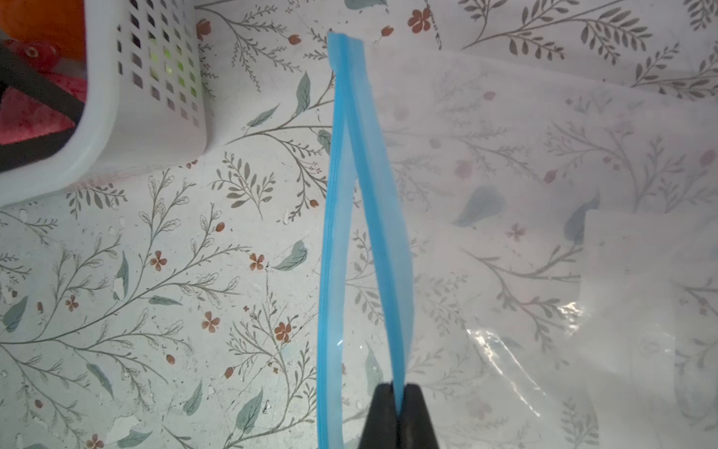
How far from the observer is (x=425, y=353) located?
20.6 cm

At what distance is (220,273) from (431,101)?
18.9 cm

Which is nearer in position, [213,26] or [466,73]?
[466,73]

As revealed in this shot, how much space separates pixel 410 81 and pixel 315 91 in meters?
0.07

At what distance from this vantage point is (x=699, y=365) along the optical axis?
0.523ft

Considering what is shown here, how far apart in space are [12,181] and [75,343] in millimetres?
185

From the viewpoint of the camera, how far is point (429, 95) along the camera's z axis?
0.21 metres

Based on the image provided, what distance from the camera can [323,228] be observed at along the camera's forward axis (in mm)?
231

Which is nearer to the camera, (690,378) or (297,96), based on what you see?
(690,378)

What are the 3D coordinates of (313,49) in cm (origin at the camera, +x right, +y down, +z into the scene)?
(-3.1, -11.8, 24.0)

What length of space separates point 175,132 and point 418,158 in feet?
0.49

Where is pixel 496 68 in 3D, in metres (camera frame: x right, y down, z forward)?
(0.089, -0.094, 0.199)

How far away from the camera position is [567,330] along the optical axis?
18.1 cm

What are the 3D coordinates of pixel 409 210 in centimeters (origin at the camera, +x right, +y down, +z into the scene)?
(3.4, -0.9, 21.3)

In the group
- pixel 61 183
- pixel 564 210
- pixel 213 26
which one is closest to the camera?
pixel 61 183

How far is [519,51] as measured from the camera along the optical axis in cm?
19.5

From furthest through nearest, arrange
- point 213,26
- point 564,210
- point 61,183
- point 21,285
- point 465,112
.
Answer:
point 21,285 > point 213,26 > point 465,112 > point 564,210 > point 61,183

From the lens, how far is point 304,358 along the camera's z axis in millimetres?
232

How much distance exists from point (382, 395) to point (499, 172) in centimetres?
15.5

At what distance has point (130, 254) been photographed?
28.1 centimetres

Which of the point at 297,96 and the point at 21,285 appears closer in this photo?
the point at 297,96

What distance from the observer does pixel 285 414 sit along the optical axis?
234mm

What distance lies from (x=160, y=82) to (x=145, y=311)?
0.17 m
